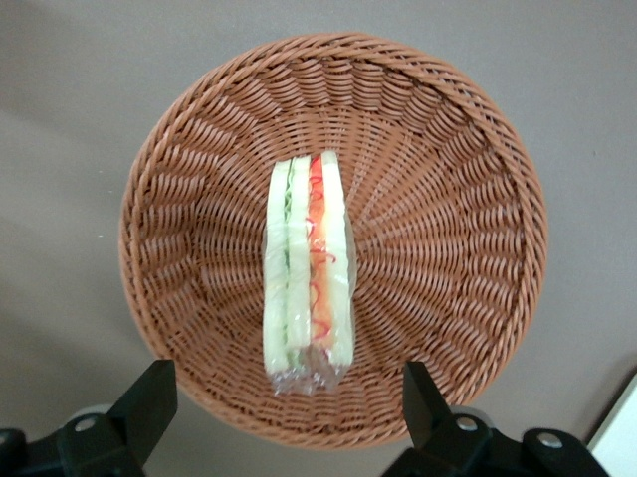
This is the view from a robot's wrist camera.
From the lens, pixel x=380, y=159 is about 0.290 metres away.
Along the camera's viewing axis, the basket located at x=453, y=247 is 0.300 metres out.
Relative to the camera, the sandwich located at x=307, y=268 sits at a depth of 0.217 metres.
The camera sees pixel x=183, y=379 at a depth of 0.282 metres.
